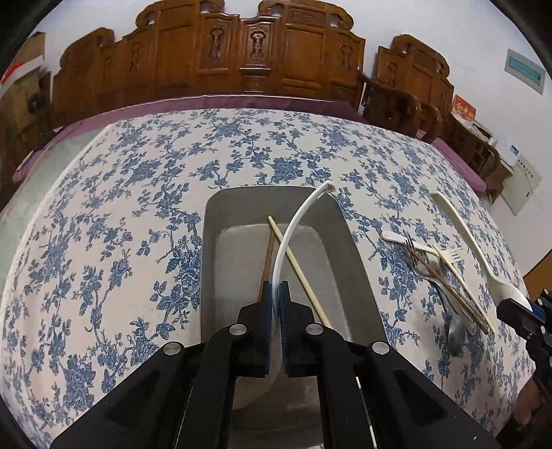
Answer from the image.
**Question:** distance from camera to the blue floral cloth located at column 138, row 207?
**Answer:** about 234 millimeters

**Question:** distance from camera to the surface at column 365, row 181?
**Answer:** about 323 millimeters

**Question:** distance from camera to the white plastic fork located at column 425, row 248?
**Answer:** about 240 millimeters

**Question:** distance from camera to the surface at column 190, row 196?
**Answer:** about 255 millimeters

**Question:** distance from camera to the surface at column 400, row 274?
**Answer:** about 217 millimeters

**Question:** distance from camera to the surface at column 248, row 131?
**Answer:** about 385 millimeters

